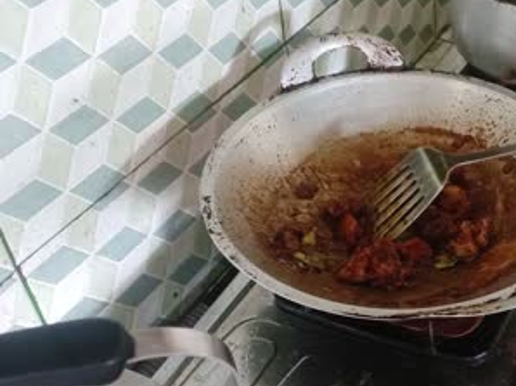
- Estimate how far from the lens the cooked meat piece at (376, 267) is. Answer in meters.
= 1.050
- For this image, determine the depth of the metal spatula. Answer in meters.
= 1.111
